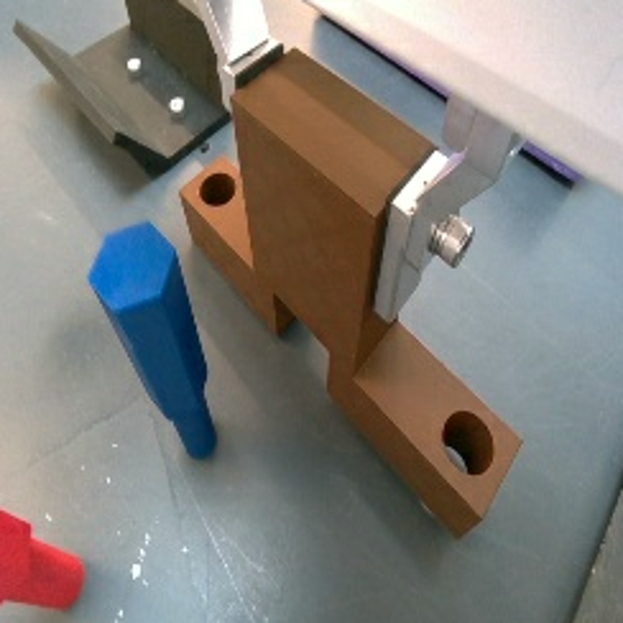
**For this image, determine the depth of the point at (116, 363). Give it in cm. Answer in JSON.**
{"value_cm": 19.9}

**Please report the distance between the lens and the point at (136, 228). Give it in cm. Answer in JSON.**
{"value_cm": 10.7}

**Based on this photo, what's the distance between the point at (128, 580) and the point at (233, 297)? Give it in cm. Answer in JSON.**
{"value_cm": 11.1}

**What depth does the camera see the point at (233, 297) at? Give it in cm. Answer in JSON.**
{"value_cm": 21.9}

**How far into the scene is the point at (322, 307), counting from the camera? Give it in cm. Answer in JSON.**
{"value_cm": 15.3}

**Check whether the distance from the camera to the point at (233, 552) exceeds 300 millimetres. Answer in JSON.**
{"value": false}

